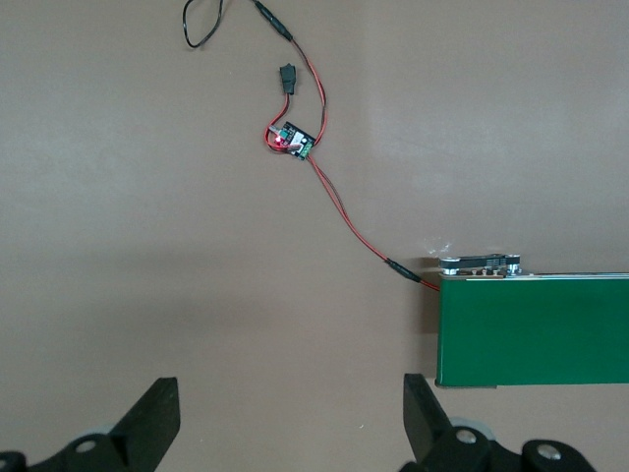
* **pixel <218, 190> observed depth:** 550 mm
* **depth at pixel <303, 77>:** 532 mm
* **pixel <440, 240> range from camera:** 564 mm
* **lens-to-pixel <541, 50> distance:** 532 mm
* **range to pixel <612, 40>:** 532 mm
* **pixel <335, 389> depth estimate:** 589 mm
